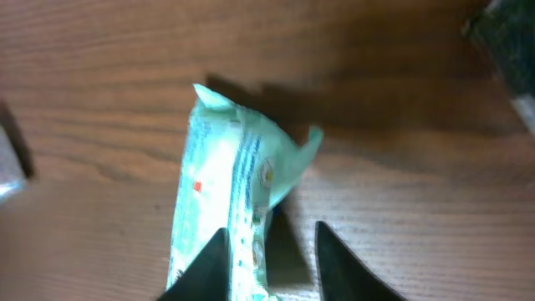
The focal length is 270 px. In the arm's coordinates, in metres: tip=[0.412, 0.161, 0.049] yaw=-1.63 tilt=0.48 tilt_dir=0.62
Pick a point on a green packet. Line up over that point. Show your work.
Green packet: at (246, 163)
Where the gripper would land: (296, 207)
Error right in the picture ~ -0.010 m
Error up in the picture ~ 0.028 m
Picture right, in the arm's axes = (cos(yaw), sin(yaw)) = (cos(-1.63), sin(-1.63)) = (-0.059, -0.998)
Picture up, in the arm's axes = (-sin(yaw), cos(yaw)) = (0.998, -0.059)
Move = error right * picture right + error up * picture up = -0.010 * (-0.059, -0.998) + 0.028 * (0.998, -0.059) = (0.029, 0.008) m
New position = tip + move = (0.412, 0.161) + (0.029, 0.008) = (0.441, 0.169) m
Distance to move = sqrt(0.029**2 + 0.008**2) = 0.030 m
Lined up before moving (within 0.02 m)? 0.030 >= 0.02, so no
